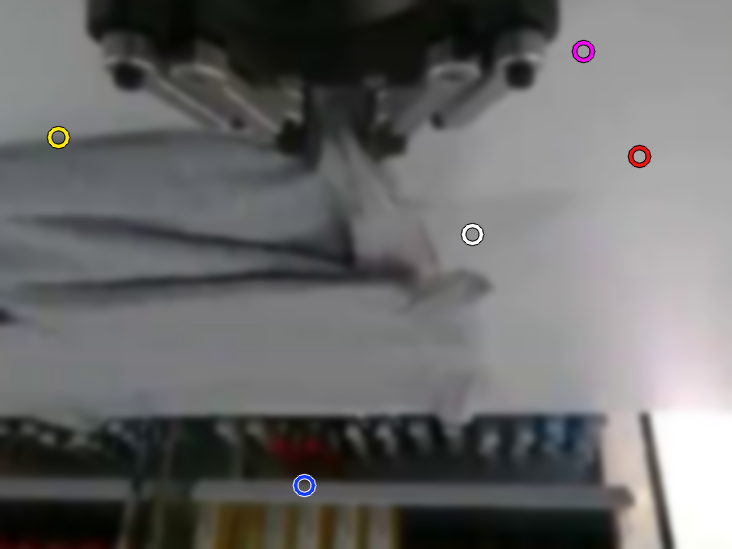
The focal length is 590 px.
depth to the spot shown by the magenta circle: 7.5 inches.
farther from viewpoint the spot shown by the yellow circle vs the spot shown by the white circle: The spot shown by the white circle.
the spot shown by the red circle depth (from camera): 9.0 inches.
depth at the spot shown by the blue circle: 47.6 inches.
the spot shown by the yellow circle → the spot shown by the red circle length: 9.0 inches.
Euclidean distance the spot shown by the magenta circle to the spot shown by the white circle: 4.1 inches.
